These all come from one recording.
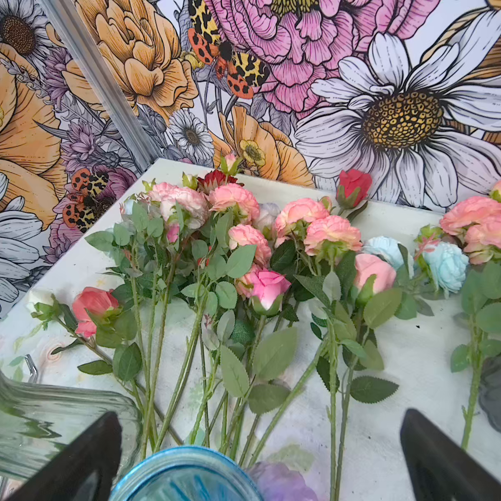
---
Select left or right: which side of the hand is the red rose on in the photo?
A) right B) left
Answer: A
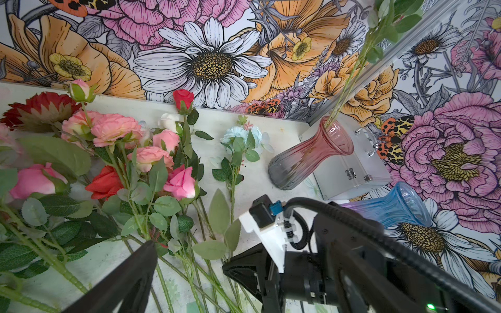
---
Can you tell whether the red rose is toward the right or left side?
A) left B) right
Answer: A
